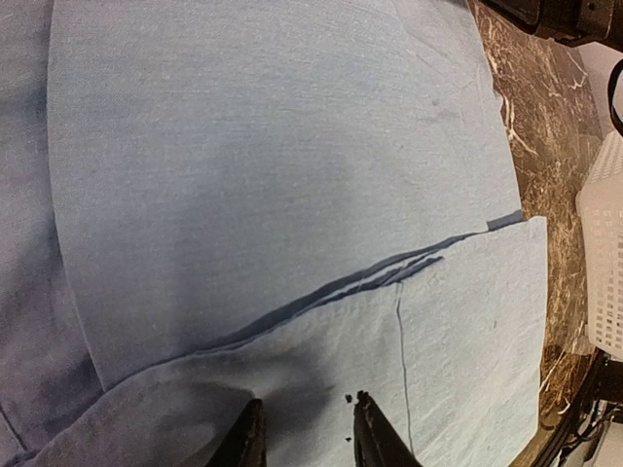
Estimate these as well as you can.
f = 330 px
(1) the spot at pixel x=582, y=194 or the spot at pixel x=207, y=365 nearer to camera
(A) the spot at pixel x=582, y=194
(B) the spot at pixel x=207, y=365
Solution: B
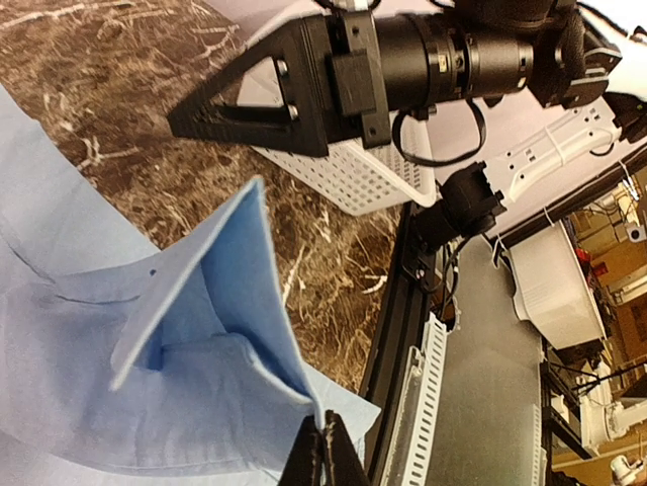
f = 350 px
(2) the spot at pixel x=348, y=348 or the spot at pixel x=291, y=461 nearer to camera
(A) the spot at pixel x=348, y=348
(B) the spot at pixel x=291, y=461
Solution: B
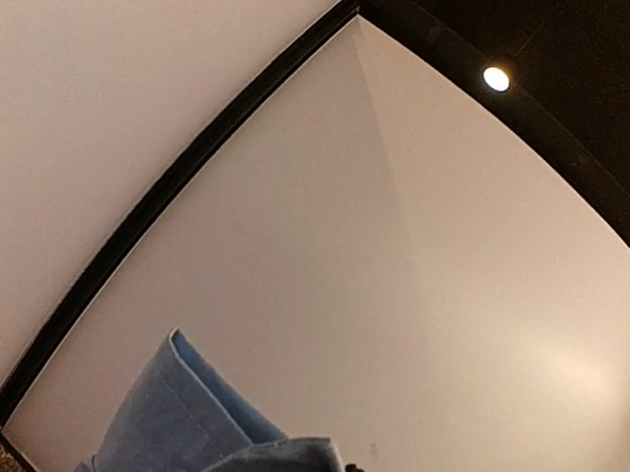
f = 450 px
(3) the spot at pixel x=598, y=74 or the spot at pixel x=388, y=9 nearer to camera
(A) the spot at pixel x=598, y=74
(B) the spot at pixel x=388, y=9
Solution: A
